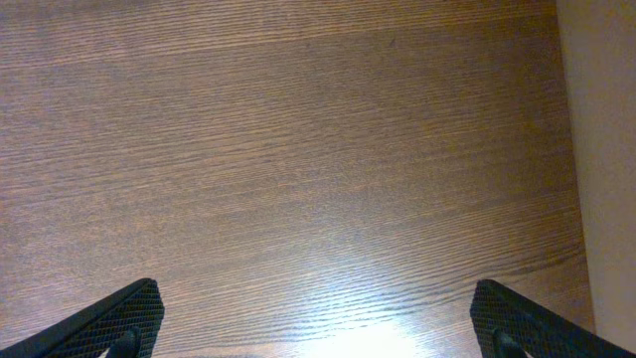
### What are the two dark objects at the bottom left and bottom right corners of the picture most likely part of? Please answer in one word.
Gripper

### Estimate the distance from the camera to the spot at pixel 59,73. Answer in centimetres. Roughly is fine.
25

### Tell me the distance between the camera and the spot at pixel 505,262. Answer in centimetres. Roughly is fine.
33

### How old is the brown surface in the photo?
The age of the brown surface cannot be determined from the photo.

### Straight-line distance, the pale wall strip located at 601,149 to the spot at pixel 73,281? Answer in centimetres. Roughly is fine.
50

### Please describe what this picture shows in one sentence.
The picture shows a bare, dark brown wood-grain surface with a bright reflection near the bottom, a pale greyish-beige strip along the right edge, and two dark gripper fingers at the lower corners.

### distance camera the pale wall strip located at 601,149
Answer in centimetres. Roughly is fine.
32

